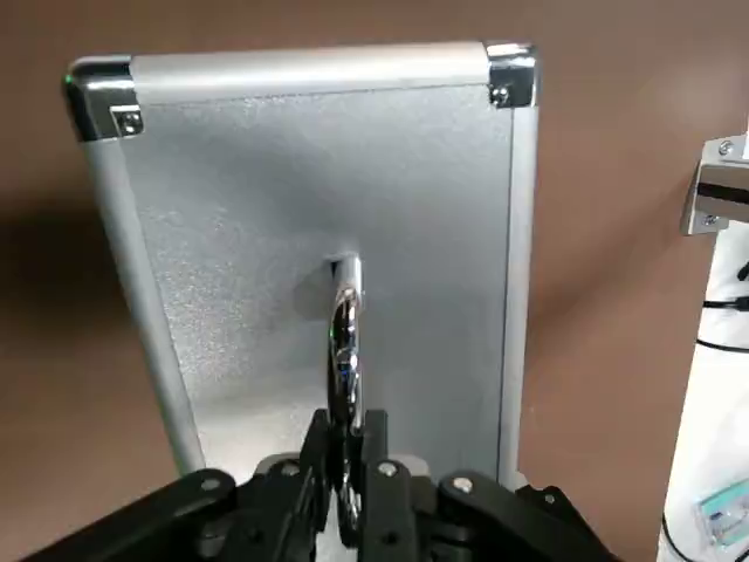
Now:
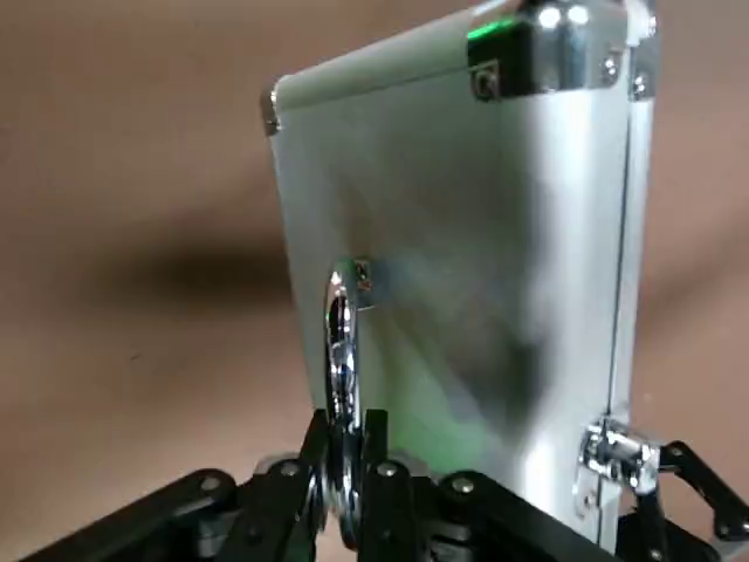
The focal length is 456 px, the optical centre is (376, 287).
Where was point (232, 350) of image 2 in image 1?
[59, 381]
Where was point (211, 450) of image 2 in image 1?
[41, 497]
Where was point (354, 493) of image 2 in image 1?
moved
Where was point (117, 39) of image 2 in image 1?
out of view
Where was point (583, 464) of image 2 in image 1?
out of view
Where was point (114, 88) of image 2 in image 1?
out of view
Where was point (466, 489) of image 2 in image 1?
on the gripper
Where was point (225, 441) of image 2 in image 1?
[60, 486]
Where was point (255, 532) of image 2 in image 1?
on the gripper
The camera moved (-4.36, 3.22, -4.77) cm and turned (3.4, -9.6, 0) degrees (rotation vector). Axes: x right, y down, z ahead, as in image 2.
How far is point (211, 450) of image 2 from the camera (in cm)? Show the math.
In image 1: (41, 497)
Lens distortion: small
Corrected for the turn = (41, 497) rotated by (-3.4, 9.6, 0) degrees = (139, 508)
Parallax in x = 139 - 211 = -72 px
Pixels from centre = 139 - 376 = -237 px
Depth = (focal length * move right - pixels from centre * move ahead) / parallax = (456 * (-4.36) - (-237) * (-4.77)) / (-72) = (-1988.16 - 1130.49) / (-72) = -3118.65 / (-72) = 43.3 cm
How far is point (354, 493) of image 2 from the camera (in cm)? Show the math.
In image 1: it moved, so can't triangulate
Depth by eye ~ 13.0 cm
